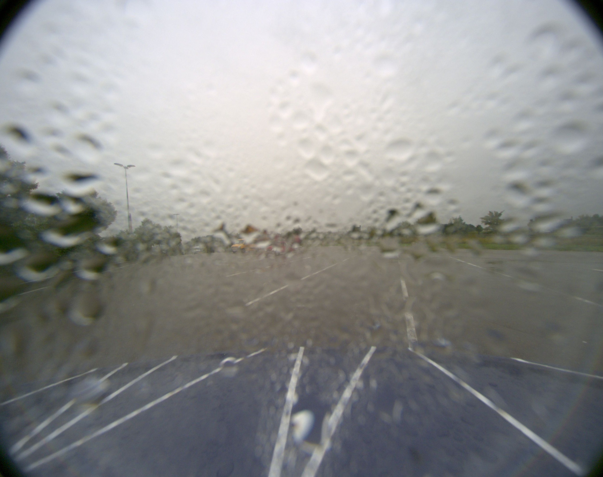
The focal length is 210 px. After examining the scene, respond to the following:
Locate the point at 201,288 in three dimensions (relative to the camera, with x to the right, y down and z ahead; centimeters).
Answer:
(-376, 175, 784)

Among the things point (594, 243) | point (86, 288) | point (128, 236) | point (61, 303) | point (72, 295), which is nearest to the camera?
point (61, 303)

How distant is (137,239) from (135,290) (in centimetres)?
2027

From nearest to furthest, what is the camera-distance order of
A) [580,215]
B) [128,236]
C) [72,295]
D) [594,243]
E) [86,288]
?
[72,295]
[86,288]
[594,243]
[128,236]
[580,215]

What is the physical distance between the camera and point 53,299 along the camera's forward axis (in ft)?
22.6

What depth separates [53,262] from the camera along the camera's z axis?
11348 mm

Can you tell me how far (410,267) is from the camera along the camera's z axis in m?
11.2

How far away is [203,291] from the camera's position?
733 centimetres

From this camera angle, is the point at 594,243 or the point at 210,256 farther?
the point at 210,256

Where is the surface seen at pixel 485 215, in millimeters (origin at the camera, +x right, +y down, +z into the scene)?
(49872, -6990, 57750)

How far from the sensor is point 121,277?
35.4 ft

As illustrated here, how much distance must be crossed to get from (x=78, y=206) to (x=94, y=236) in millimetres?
2344

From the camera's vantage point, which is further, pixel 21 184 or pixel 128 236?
pixel 128 236

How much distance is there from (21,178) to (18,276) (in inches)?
183

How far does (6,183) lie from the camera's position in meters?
8.74

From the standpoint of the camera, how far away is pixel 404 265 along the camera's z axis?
12.4 metres

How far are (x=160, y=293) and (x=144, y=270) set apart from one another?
8.22 m

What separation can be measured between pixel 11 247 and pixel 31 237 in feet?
4.86

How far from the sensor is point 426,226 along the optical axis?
5589 centimetres

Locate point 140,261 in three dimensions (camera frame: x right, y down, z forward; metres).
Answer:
(-15.22, 1.97, 19.90)

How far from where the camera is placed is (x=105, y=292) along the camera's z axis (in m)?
7.62

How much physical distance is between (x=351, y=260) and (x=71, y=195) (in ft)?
68.6

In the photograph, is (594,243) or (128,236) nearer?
(594,243)
